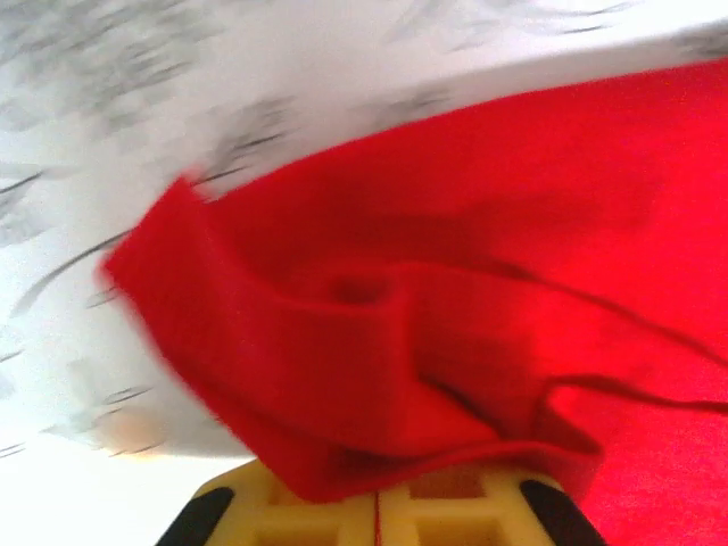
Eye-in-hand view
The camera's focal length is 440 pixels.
**Question:** What left-right and up-down translation of the end effector aligns it with the red cloth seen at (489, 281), leaving depth alone, in inches? Reply in plain English.
**Answer:** Roughly 0.8 in to the right and 1.4 in up.

